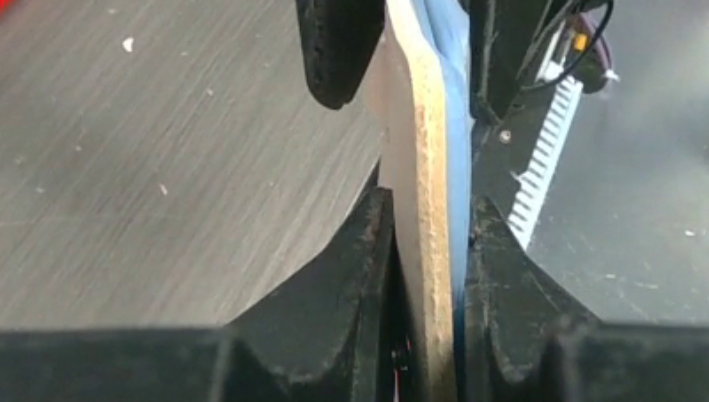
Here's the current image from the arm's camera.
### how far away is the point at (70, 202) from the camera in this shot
roughly 19.2 inches

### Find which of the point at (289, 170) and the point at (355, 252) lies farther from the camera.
the point at (289, 170)

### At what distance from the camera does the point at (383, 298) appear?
roughly 3.9 inches

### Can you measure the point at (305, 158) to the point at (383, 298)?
roughly 18.1 inches

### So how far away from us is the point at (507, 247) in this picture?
roughly 4.4 inches

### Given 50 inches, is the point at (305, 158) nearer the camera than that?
yes

